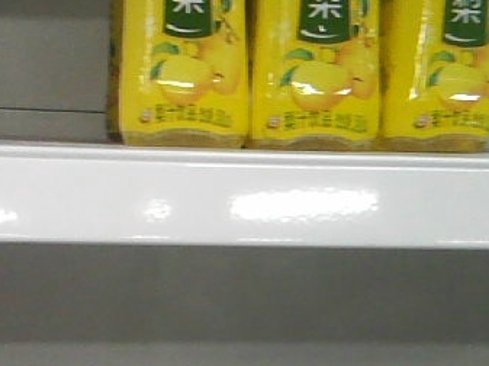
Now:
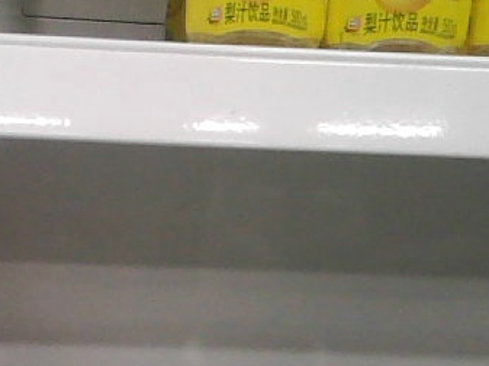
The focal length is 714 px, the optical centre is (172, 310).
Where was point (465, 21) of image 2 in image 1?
[375, 116]
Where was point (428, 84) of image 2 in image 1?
[340, 185]
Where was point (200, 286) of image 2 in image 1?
[153, 356]
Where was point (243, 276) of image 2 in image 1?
[193, 344]
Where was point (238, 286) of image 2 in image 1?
[189, 354]
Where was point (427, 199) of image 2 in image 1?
[363, 263]
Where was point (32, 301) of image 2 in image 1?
out of view
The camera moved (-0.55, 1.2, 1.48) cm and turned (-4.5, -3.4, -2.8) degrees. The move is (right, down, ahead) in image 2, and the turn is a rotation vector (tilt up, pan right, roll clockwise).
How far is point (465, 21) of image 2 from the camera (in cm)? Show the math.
Match in image 1: (375, 116)
Lens distortion: small
Without the rotation = (375, 116) rotated by (4.5, 3.4, 2.8) degrees = (438, 62)
Disparity in y = 62 - 21 = 41 px
Pixels from centre = 62 - 310 = -248 px
Depth = (focal length × move down - pixels from centre × move ahead) / disparity = (714 × 1.2 - (-248) × 1.48) / 41 = (856.8 - (-367.04)) / 41 = 1223.84 / 41 = 29.8 cm
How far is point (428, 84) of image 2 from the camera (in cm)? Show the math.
Match in image 1: (340, 185)
Lens distortion: small
Without the rotation = (340, 185) rotated by (4.5, 3.4, 2.8) degrees = (396, 133)
Disparity in y = 133 - 84 = 49 px
Pixels from centre = 133 - 310 = -177 px
Depth = (focal length × move down - pixels from centre × move ahead) / disparity = (714 × 1.2 - (-177) × 1.48) / 49 = (856.8 - (-261.96)) / 49 = 1118.76 / 49 = 22.8 cm
